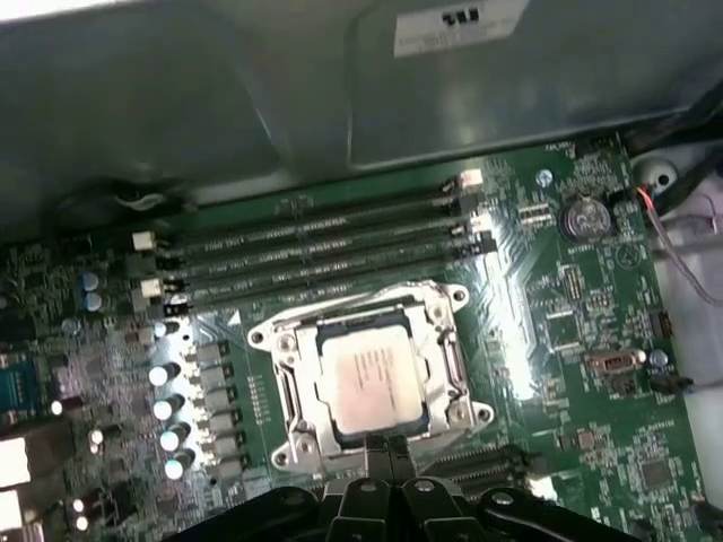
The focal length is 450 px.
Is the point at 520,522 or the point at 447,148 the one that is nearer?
the point at 520,522

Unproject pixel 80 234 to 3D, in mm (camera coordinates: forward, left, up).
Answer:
(203, 129, 19)

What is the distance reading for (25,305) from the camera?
7.92 inches

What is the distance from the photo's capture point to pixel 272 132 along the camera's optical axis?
147mm

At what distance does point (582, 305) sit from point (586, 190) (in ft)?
0.181

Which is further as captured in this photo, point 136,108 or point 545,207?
point 545,207

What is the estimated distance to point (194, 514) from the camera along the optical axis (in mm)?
199

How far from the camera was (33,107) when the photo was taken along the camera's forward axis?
10.6cm

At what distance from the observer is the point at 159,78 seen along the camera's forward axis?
102 millimetres

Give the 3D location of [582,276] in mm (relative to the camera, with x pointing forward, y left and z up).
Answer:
(210, -104, 0)

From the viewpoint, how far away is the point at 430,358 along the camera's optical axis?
0.651 ft

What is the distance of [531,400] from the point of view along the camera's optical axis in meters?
0.206

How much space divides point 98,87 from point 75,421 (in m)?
0.161

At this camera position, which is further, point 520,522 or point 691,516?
point 691,516

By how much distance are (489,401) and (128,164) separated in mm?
177

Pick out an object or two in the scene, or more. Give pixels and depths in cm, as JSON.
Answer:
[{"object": "motherboard", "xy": [588, 340], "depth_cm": 20.9}, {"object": "cpu cover", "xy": [446, 351], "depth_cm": 20.0}]

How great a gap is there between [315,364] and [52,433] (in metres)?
0.114

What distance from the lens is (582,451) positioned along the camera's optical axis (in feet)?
0.676
